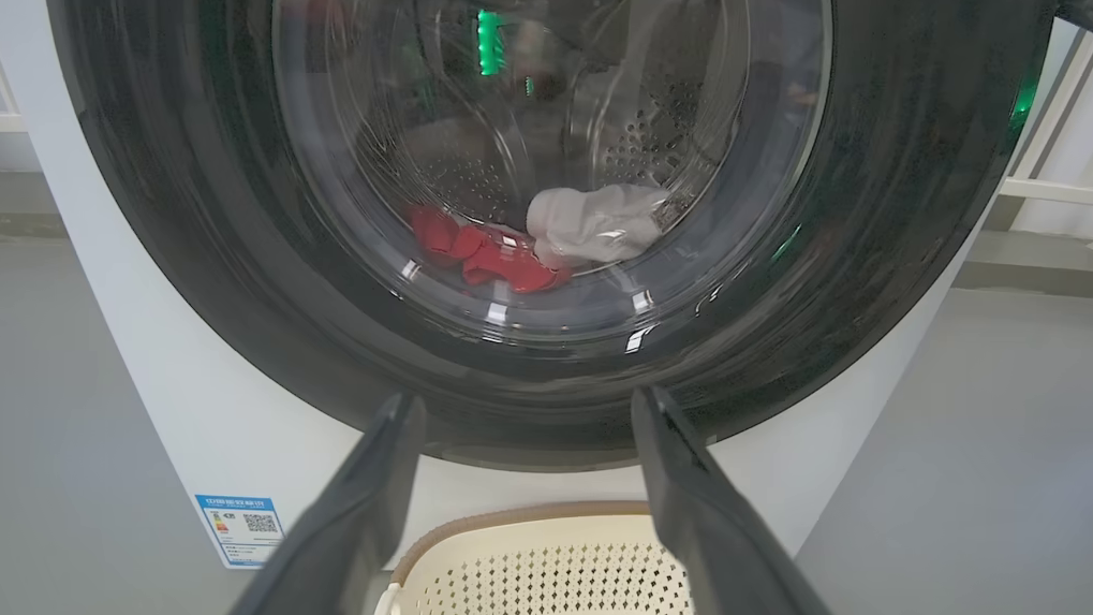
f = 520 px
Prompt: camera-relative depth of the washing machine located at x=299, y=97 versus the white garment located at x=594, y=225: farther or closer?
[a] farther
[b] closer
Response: b

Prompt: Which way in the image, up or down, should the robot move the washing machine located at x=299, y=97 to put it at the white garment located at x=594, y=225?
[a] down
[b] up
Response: a

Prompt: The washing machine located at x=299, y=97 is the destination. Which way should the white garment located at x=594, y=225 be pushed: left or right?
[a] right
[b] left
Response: b

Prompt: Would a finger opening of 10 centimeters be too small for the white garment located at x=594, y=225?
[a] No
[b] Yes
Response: a

